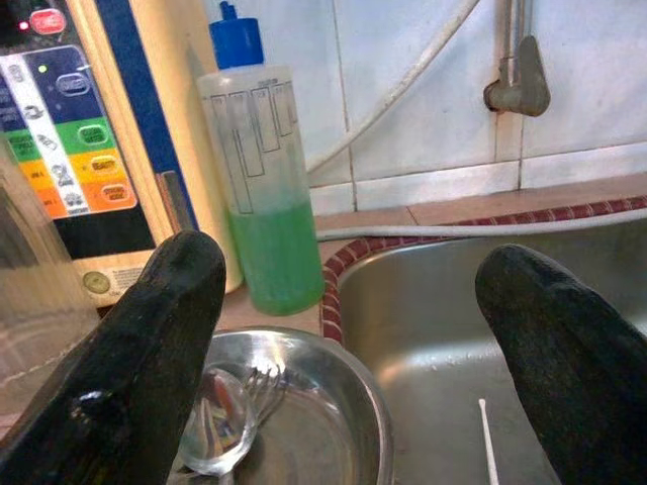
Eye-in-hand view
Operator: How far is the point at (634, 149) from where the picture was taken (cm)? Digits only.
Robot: 45.4
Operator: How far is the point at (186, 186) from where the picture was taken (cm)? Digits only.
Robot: 26.9
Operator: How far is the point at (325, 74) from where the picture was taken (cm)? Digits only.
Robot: 41.2
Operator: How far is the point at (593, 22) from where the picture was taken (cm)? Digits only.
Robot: 40.3
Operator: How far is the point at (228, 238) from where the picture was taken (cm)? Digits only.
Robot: 29.2
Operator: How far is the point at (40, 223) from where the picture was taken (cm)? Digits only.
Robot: 26.2
